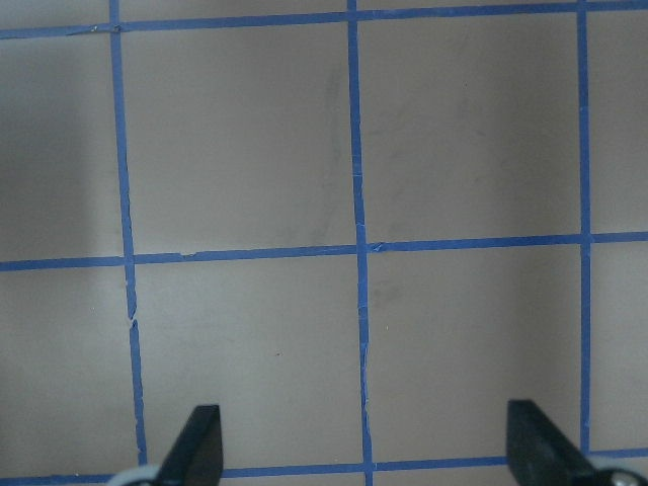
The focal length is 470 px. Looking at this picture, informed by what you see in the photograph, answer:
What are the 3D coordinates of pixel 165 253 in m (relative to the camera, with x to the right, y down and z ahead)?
(-0.167, 0.009, 0.491)

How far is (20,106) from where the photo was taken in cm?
47.8

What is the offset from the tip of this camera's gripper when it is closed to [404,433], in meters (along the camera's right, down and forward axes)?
(0.073, 0.146, 0.346)

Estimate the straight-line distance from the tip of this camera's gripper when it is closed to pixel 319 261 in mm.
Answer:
336

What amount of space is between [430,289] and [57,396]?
1.356ft

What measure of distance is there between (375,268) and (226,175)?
0.183 metres

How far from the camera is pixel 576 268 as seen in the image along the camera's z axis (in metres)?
0.496

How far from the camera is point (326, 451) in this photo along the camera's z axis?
0.507 meters

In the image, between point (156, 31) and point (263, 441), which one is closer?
point (156, 31)

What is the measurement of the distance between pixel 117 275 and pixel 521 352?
1.426 ft

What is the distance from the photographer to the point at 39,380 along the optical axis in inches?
19.58

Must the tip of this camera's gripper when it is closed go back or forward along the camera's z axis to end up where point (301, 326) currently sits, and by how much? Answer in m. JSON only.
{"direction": "forward", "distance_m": 0.337}

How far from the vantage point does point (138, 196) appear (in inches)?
19.14

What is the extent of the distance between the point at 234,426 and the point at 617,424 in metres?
0.414

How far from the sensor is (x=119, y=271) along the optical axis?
0.491 metres

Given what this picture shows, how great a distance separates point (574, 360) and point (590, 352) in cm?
1.9

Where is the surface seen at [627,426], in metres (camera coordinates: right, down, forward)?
(0.328, 0.198, 0.508)

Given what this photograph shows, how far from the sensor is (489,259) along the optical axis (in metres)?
0.494

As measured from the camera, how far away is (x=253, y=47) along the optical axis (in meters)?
0.477

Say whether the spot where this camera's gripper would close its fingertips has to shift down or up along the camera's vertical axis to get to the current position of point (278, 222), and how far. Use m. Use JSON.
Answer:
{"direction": "up", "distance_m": 0.081}

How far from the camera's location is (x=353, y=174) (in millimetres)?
487

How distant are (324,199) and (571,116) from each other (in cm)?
26.9

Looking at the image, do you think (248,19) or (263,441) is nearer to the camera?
(248,19)

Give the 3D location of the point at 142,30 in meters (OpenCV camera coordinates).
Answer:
(-0.185, -0.217, 0.475)
